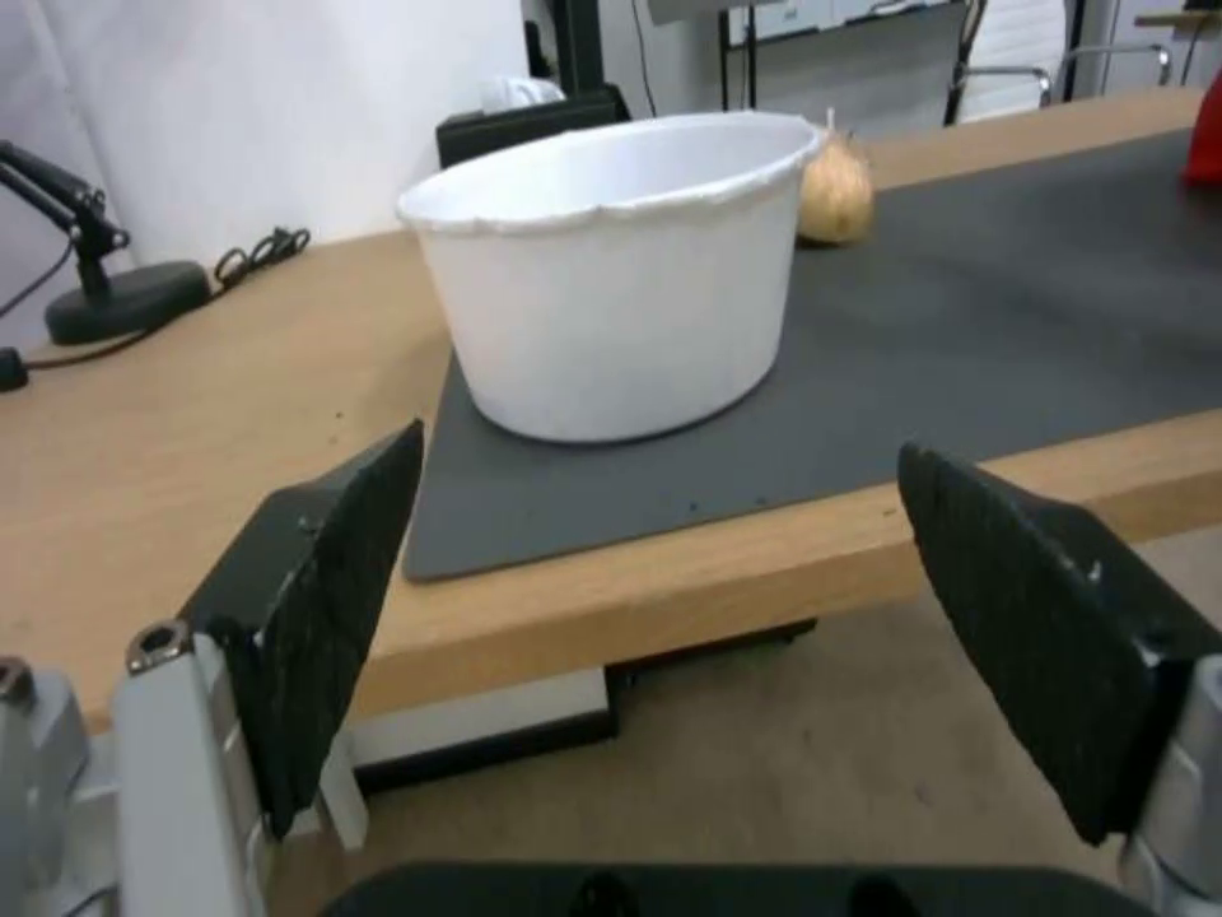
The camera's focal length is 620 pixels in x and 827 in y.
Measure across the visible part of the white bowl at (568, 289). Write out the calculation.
Physical size ≈ 17.4 cm
Edge pixels: (445, 309), (791, 255)
Apparent size = √((791 − 445)² + (309 − 255)²) = 350 px
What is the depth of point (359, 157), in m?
0.775
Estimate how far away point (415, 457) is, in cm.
12.4
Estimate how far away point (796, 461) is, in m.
0.276
